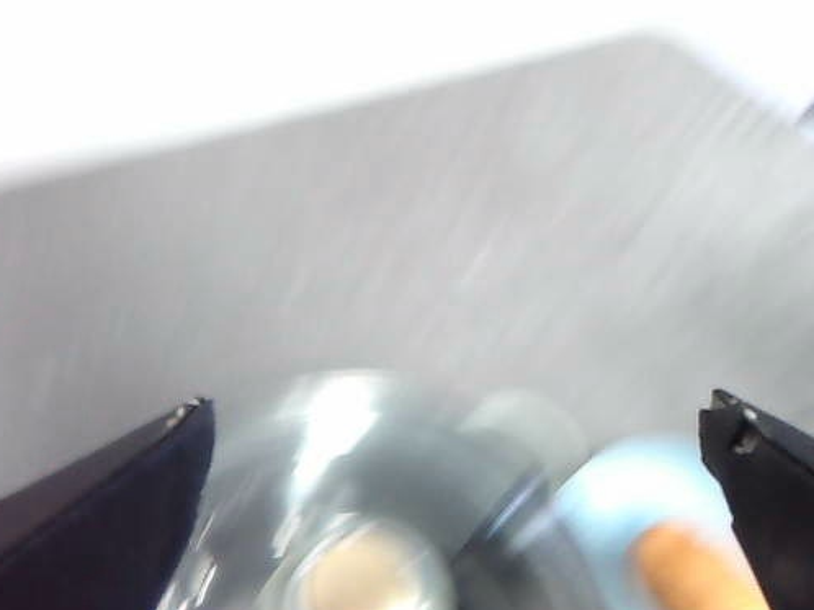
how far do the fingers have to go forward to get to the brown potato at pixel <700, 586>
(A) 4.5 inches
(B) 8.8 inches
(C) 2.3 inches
(B) 8.8 inches
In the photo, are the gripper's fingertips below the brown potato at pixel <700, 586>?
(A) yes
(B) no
(B) no
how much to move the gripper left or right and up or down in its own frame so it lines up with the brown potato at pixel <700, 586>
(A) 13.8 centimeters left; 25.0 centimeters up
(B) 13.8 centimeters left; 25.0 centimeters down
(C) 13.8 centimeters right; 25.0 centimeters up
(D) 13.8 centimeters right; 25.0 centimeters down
(D) 13.8 centimeters right; 25.0 centimeters down
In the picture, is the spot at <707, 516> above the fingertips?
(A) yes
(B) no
(B) no
